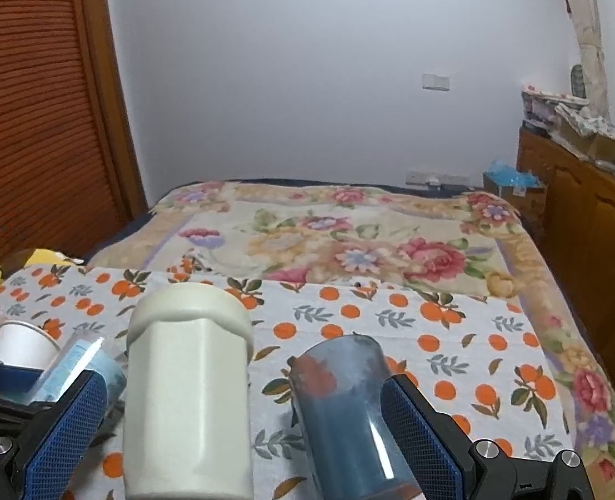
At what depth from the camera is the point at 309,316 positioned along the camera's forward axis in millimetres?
315

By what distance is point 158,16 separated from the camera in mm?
1642

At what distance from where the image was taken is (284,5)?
1.602 metres

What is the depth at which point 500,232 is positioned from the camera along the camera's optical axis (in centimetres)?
99.9

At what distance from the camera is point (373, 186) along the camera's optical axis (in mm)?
1379

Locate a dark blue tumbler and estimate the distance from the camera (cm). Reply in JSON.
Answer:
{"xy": [350, 426], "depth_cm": 15.8}

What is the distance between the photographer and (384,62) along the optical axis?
172.6cm

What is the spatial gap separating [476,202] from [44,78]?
61.14 inches

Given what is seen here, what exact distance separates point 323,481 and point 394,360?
0.452 feet

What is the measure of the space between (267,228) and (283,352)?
80.0cm

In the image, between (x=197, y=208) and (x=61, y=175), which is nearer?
(x=61, y=175)

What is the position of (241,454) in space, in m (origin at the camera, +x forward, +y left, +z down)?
(0.143, 0.029, 0.099)

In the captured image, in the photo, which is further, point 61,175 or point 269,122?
point 269,122

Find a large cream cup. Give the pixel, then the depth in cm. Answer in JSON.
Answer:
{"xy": [189, 398], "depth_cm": 15.1}

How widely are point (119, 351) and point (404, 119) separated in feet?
6.524

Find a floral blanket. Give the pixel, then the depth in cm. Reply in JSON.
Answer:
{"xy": [336, 237], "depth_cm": 100.5}

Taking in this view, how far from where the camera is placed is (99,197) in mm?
1080

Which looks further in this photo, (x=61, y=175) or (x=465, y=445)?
(x=61, y=175)

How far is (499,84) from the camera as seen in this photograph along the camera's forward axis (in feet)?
5.475

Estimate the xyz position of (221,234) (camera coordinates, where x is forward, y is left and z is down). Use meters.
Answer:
(1.006, 0.256, -0.048)
